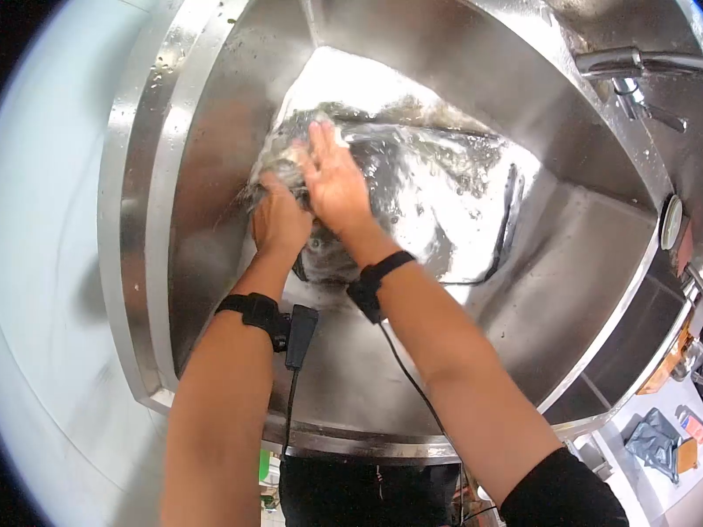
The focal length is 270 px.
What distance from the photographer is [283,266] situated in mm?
311

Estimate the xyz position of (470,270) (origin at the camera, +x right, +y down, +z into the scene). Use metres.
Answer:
(0.232, 0.012, 0.491)

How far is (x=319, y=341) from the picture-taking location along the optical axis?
1.592 feet

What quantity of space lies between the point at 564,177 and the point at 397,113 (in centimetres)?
35.4

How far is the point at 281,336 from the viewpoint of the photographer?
264mm

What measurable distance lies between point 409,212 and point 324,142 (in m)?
0.182

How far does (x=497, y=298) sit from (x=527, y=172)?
0.274m

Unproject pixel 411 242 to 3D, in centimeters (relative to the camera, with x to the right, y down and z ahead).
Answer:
(10.3, -3.7, 46.2)

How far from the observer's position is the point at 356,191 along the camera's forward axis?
391mm

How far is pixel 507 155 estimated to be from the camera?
0.391 metres

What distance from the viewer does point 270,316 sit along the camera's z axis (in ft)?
0.864

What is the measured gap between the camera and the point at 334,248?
0.474 m

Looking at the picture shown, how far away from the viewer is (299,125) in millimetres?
348

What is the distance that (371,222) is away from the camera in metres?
0.405

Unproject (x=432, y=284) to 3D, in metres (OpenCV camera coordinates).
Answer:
(0.091, 0.023, 0.297)
